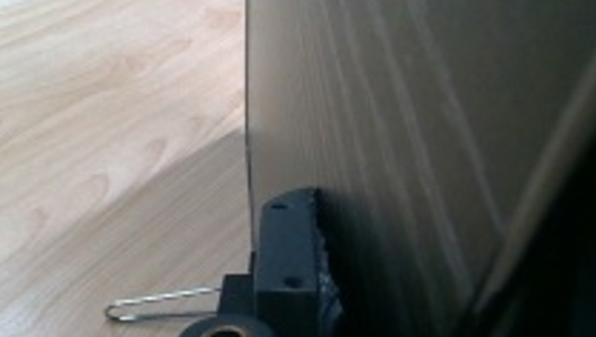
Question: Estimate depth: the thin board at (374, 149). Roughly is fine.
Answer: 8 centimetres

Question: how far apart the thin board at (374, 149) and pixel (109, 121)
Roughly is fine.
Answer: 32 centimetres

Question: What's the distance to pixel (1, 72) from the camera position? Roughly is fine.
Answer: 37 centimetres

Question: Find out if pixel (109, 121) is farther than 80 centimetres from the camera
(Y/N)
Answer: N

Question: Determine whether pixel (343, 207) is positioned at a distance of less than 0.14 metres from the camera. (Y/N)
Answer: Y

